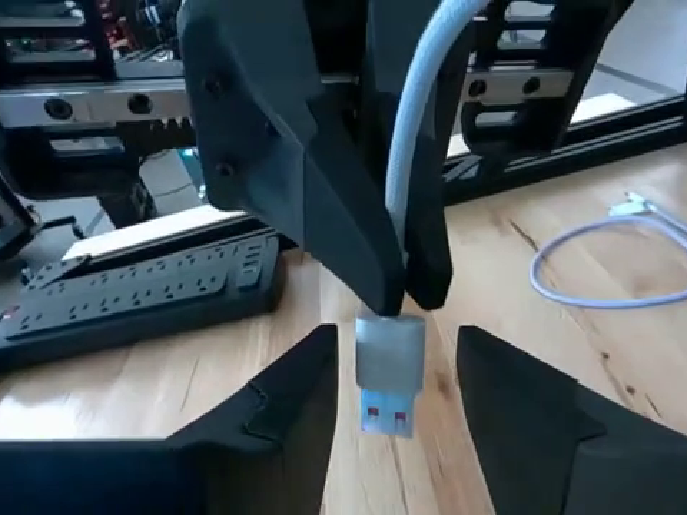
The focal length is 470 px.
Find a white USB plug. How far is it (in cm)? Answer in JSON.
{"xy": [390, 335], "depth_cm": 9.6}
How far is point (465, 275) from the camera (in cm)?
37.5
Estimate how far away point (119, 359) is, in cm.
40.1
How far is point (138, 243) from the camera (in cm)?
54.7
